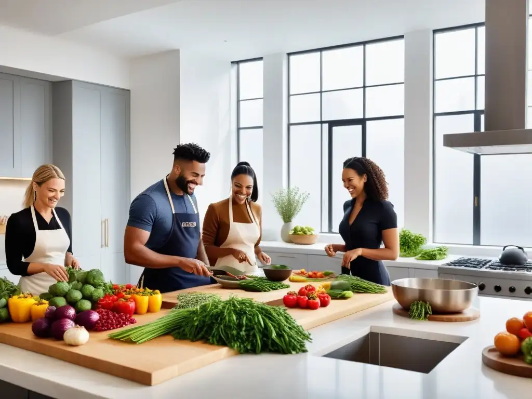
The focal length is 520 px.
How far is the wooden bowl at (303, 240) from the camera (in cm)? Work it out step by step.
Edges: (289, 239), (317, 239)
Actual size ≈ 32.1 cm
Size in pixels = 317 − 289 = 28 px
Distance = focal length × actual size ÷ size in pixels = 520 × 32.1 ÷ 28 = 596.1 cm
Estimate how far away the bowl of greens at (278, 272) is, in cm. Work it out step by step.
Edges: (262, 268), (292, 269)
Actual size ≈ 18.6 cm
Size in pixels = √((292 − 262)² + (269 − 268)²) = 30 px
Distance = focal length × actual size ÷ size in pixels = 520 × 18.6 ÷ 30 = 322.4 cm
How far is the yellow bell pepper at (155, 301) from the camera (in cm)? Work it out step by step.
Edges: (156, 290), (154, 312)
Actual size ≈ 10.3 cm
Size in pixels = √((156 − 154)² + (312 − 290)²) = 22 px
Distance = focal length × actual size ÷ size in pixels = 520 × 10.3 ÷ 22 = 243.5 cm
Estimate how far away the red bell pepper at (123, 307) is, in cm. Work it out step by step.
Edges: (113, 304), (135, 309)
Actual size ≈ 9.6 cm
Size in pixels = √((135 − 113)² + (309 − 304)²) = 23 px
Distance = focal length × actual size ÷ size in pixels = 520 × 9.6 ÷ 23 = 217.0 cm
